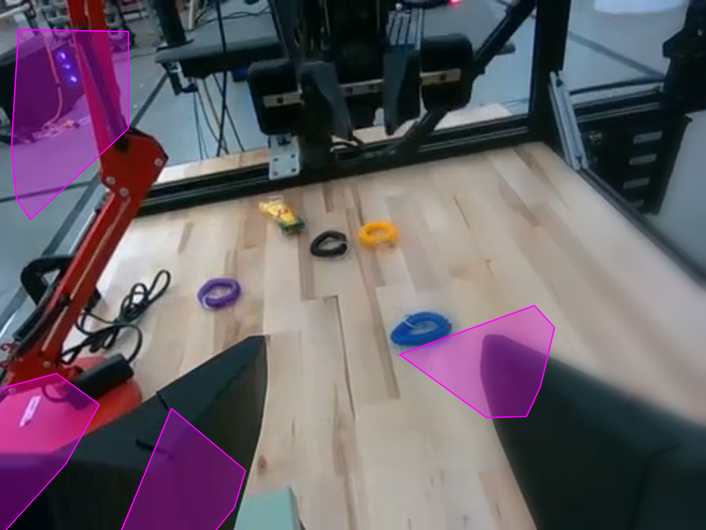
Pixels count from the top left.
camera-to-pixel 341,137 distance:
36.7cm
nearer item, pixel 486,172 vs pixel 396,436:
Pixel 396,436
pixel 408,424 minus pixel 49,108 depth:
-381.1cm
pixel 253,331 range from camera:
52.4cm
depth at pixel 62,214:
292.4cm
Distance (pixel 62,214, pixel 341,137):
315.3cm
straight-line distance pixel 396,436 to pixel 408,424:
1.5cm
